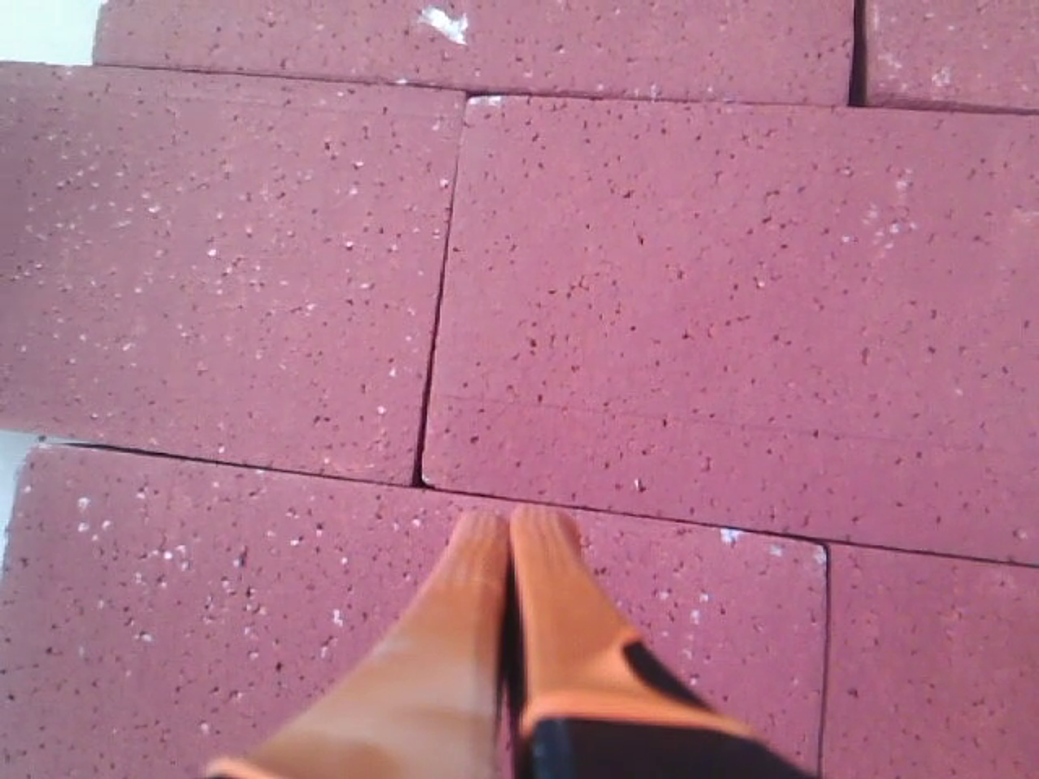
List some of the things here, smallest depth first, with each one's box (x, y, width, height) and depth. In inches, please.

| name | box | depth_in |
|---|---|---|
| red brick | [823, 547, 216, 232] | 8.0 |
| red brick | [424, 99, 615, 463] | 8.6 |
| red brick | [865, 0, 174, 110] | 8.7 |
| red brick | [94, 0, 760, 104] | 9.0 |
| red brick | [0, 448, 825, 331] | 9.2 |
| red brick | [0, 67, 461, 415] | 9.7 |

